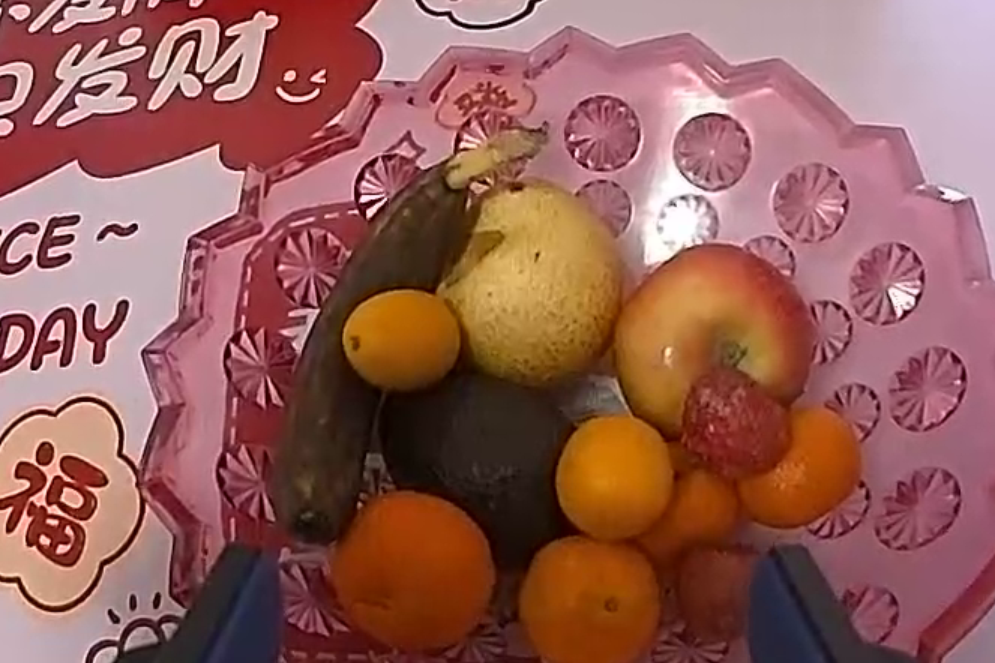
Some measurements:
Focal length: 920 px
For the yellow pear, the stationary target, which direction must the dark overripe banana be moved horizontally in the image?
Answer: right
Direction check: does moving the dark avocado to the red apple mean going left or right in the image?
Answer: right
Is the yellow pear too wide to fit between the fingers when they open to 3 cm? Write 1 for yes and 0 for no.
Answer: 1
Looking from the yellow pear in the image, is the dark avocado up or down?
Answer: down
